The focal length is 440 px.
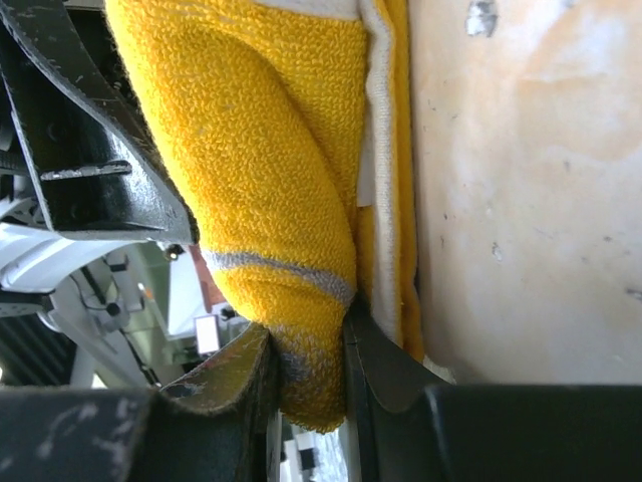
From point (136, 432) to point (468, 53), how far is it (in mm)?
72

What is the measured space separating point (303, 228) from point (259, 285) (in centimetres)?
1.8

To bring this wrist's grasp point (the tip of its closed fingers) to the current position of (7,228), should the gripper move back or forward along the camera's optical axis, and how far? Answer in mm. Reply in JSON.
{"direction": "forward", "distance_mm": 185}

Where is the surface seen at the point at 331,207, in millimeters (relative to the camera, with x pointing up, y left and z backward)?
(8, -3, -107)

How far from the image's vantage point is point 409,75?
0.326ft

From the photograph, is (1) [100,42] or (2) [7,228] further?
(2) [7,228]

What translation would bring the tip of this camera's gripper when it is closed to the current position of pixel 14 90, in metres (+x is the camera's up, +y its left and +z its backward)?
(0.074, 0.106, -0.003)

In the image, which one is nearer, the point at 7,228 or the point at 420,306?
the point at 420,306

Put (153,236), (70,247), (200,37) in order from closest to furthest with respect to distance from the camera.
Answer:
1. (200,37)
2. (153,236)
3. (70,247)

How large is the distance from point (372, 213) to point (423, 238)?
15 millimetres

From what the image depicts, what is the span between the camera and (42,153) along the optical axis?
6.25 inches

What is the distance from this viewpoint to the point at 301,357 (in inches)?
4.22

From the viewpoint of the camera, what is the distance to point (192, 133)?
0.322ft

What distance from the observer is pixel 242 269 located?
0.106m

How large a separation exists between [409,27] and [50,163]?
13.7 centimetres

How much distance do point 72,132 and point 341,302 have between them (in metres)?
0.126

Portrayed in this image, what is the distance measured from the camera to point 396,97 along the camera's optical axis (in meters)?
0.100

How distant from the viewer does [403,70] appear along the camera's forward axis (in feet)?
0.325

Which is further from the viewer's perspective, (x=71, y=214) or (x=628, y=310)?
(x=71, y=214)

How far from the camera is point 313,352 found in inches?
4.25

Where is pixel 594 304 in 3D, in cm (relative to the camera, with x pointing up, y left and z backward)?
(-0.8, -3.3, -5.2)

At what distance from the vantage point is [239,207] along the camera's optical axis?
0.335 ft

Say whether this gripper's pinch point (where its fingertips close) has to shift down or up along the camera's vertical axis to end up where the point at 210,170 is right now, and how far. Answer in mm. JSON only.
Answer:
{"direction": "up", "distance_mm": 38}

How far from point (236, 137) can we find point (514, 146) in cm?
6.0

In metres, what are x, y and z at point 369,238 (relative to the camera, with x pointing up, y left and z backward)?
(0.001, -0.013, -0.114)

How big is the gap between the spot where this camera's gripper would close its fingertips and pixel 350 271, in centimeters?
3.9

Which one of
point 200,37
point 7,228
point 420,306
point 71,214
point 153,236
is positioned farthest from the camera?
point 7,228
